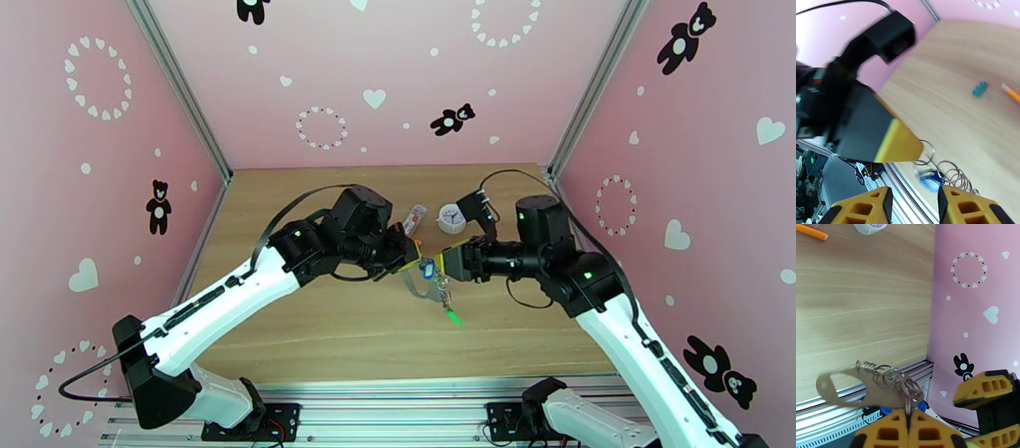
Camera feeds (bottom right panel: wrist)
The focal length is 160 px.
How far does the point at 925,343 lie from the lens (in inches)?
25.00

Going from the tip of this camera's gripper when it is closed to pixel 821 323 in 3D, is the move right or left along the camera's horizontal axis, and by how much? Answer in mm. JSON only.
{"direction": "left", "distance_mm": 187}

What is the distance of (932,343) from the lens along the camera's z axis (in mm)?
728

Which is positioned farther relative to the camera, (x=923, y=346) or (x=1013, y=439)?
(x=923, y=346)

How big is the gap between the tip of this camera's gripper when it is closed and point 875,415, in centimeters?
44.6

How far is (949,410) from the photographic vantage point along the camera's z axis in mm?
696

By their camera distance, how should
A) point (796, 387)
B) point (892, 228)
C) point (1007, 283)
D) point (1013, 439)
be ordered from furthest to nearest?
point (1007, 283), point (892, 228), point (796, 387), point (1013, 439)

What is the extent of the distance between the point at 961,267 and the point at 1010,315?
0.959 feet

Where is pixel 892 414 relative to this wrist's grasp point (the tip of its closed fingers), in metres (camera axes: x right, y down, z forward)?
(-0.011, -0.006, -0.010)

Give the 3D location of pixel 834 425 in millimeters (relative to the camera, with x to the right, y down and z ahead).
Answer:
(-207, 250, 335)

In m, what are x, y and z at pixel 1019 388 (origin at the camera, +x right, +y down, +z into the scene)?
(0.120, 0.056, 0.124)

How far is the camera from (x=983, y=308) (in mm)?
562

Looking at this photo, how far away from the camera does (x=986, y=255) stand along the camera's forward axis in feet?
1.689

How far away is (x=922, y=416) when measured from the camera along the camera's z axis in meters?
0.078

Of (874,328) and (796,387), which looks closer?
(796,387)

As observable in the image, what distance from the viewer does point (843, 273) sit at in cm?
30.6

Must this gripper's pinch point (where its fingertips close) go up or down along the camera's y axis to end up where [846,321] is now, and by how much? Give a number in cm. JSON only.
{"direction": "up", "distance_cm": 8.5}

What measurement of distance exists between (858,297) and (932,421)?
1.114 ft

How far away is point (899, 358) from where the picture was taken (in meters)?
0.516

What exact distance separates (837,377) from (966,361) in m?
0.520

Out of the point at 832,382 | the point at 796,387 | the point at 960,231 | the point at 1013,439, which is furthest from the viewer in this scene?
the point at 960,231

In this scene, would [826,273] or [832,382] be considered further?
[832,382]

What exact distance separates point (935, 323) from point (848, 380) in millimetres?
473

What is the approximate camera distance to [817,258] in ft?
0.804

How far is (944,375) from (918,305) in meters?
0.362

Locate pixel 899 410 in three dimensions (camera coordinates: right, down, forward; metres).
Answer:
(-0.005, 0.044, 0.084)

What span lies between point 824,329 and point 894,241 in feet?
1.053
